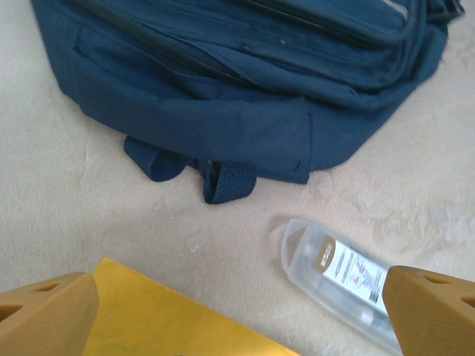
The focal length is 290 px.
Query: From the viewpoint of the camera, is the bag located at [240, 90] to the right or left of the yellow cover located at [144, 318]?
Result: right
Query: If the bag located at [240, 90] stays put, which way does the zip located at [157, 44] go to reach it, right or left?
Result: right
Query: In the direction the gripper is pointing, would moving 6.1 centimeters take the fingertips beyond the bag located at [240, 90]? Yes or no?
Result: no
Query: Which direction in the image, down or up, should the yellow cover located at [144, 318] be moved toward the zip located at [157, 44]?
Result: up
